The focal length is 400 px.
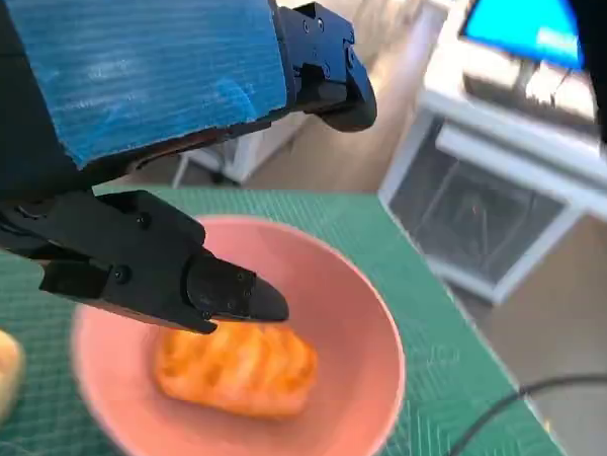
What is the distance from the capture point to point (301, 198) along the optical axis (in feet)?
1.740

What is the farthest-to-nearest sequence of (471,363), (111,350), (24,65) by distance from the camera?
(471,363) > (111,350) > (24,65)

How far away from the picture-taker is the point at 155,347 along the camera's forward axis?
26.3cm

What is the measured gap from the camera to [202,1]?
6.2 centimetres

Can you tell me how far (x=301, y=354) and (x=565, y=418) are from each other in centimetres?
127.5

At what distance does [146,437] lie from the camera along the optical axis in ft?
0.657

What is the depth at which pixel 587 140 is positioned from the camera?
941 mm

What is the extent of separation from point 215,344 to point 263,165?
1.437m

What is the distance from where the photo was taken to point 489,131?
2.984 feet

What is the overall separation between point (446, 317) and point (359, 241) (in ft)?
0.438

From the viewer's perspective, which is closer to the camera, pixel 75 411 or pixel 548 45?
pixel 75 411

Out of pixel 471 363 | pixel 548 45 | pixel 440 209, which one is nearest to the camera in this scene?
pixel 471 363

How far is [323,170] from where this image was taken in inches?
68.98

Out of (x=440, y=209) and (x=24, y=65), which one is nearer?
(x=24, y=65)

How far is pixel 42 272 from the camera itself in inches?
13.14

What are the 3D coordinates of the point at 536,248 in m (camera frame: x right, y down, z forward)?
(0.718, 0.064, 1.226)

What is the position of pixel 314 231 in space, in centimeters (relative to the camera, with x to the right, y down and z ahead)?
(1.3, 0.4, 48.6)

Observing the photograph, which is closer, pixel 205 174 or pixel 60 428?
pixel 60 428

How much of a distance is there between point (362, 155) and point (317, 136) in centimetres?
24.9

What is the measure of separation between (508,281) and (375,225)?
984 millimetres

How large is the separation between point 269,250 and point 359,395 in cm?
12.9

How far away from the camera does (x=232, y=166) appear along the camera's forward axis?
1492 mm

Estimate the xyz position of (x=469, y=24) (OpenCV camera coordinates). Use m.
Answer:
(0.365, -0.445, 0.865)
